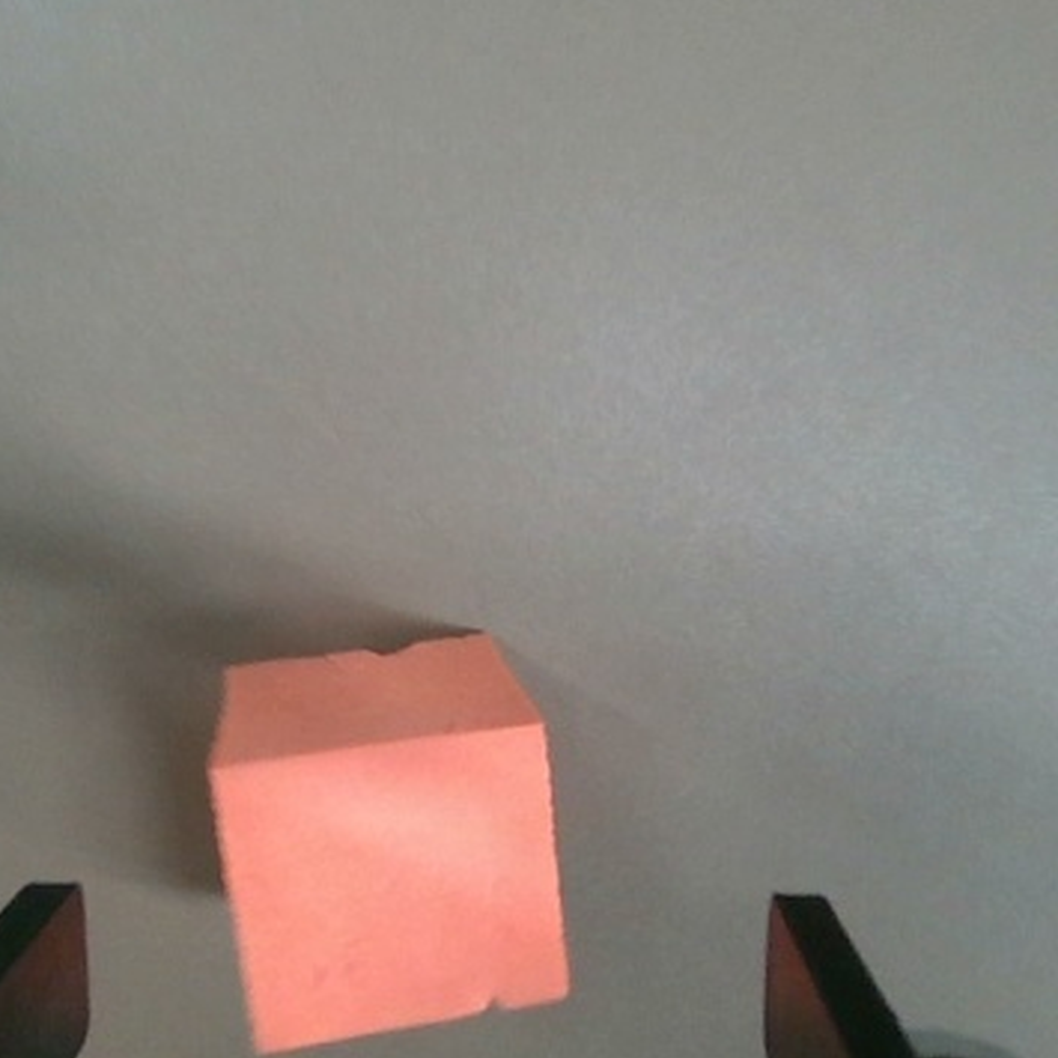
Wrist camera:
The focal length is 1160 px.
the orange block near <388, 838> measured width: 61 mm
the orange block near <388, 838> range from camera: 211 mm
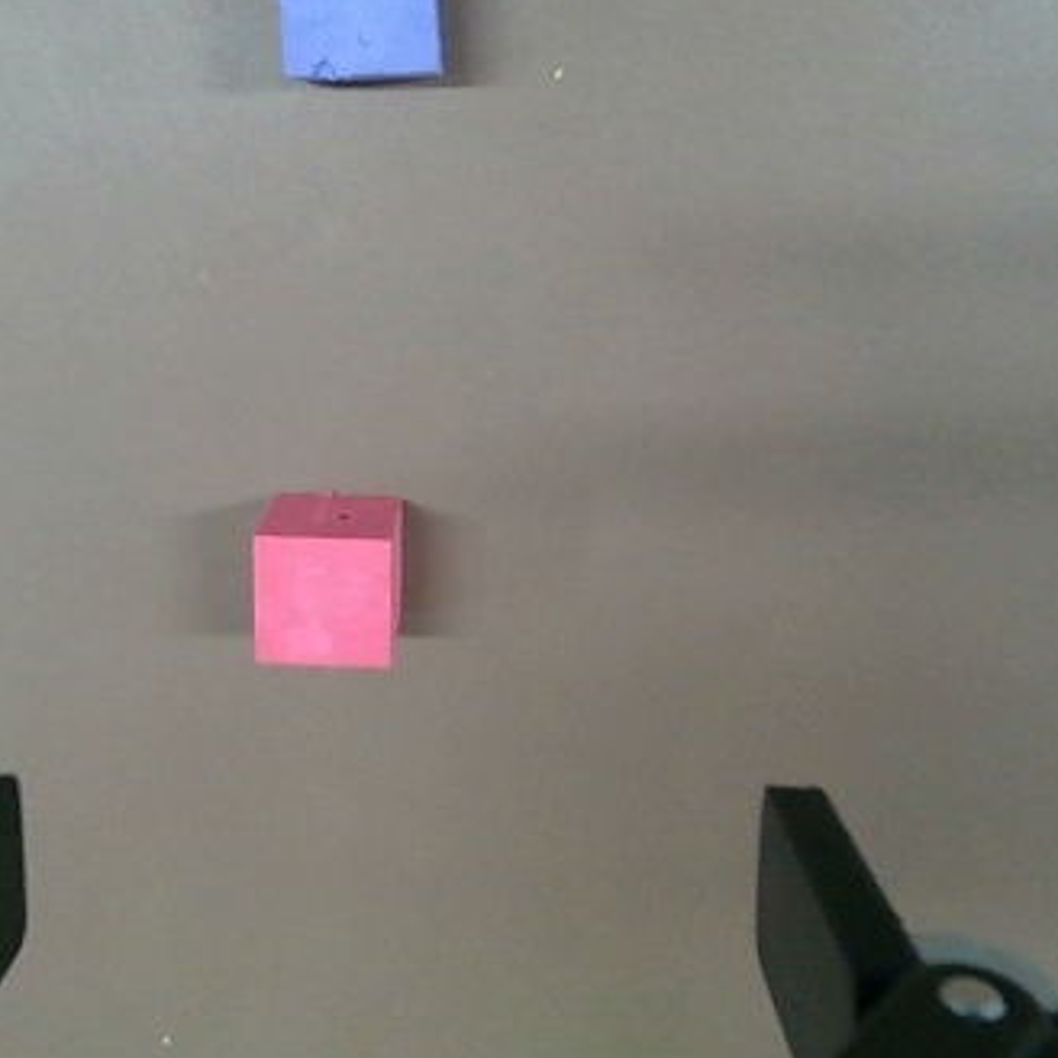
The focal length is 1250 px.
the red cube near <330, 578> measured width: 65 mm
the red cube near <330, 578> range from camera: 538 mm
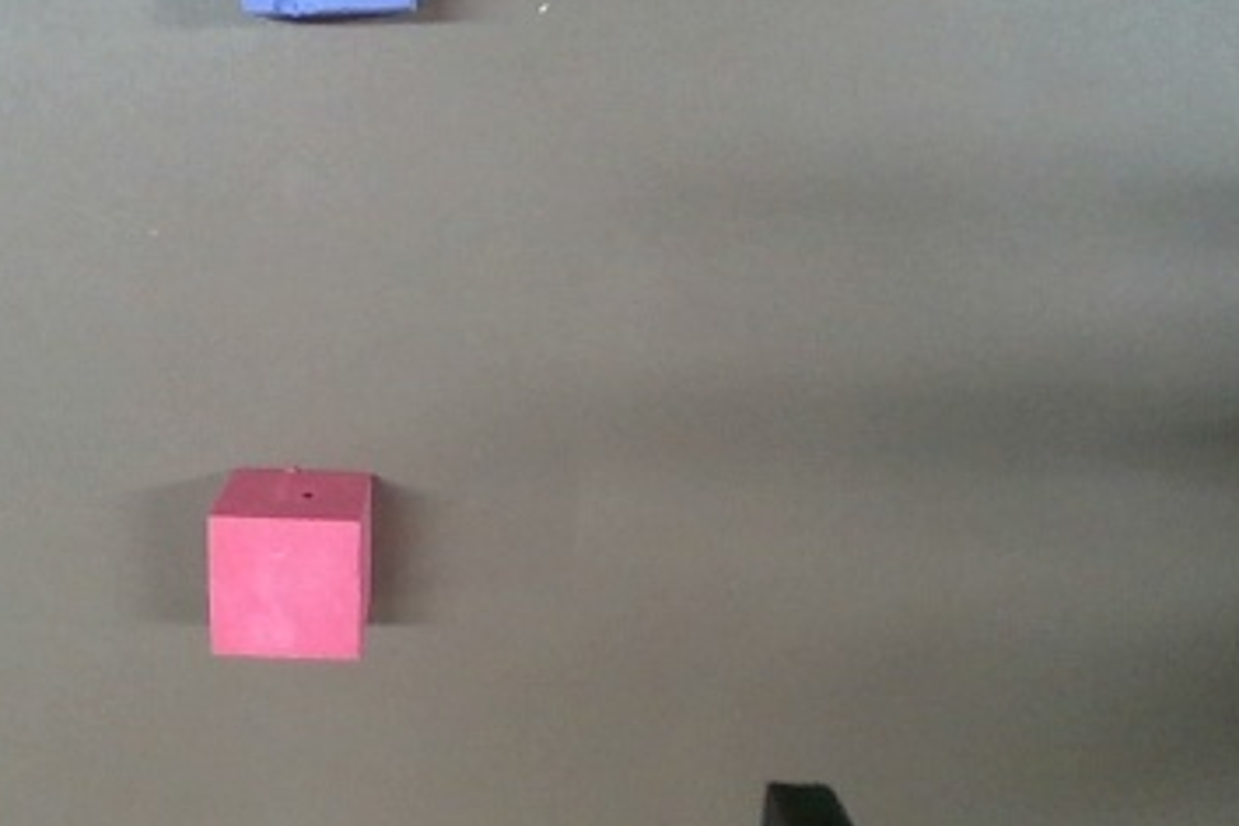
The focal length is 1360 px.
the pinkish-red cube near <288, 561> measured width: 66 mm
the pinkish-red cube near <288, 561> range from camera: 532 mm
